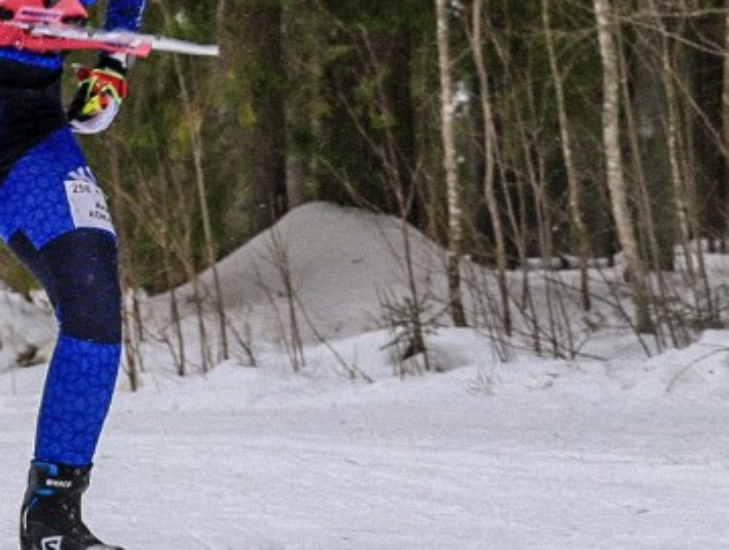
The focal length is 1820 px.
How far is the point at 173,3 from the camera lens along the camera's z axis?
37.5ft

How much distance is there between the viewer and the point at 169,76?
12.2 meters

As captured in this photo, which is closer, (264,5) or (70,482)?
(70,482)

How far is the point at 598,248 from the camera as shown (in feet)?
40.1

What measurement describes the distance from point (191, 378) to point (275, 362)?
476 mm

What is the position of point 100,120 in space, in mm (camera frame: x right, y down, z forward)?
(-663, -388, 4527)

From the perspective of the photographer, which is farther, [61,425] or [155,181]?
[155,181]

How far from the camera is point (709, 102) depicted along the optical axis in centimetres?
1382

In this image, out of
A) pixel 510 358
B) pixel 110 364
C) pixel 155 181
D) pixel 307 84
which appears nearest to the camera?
pixel 110 364

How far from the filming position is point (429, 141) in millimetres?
12166

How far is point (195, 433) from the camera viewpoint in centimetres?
702

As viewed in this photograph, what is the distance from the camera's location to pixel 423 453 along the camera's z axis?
629 centimetres

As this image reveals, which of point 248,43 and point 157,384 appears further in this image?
point 248,43

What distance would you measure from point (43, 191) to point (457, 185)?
208 inches

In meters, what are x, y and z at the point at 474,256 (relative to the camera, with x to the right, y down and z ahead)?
(0.68, -0.12, 11.43)

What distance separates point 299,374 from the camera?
28.8 ft

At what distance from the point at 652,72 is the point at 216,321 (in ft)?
9.25

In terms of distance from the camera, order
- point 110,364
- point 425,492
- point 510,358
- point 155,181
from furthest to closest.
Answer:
1. point 155,181
2. point 510,358
3. point 425,492
4. point 110,364

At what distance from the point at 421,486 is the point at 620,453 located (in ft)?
2.74

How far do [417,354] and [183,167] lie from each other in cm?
468

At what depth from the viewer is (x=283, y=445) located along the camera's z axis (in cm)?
648

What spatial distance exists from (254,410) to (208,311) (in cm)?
283

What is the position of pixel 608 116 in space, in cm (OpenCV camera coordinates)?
(115, -75, 874)
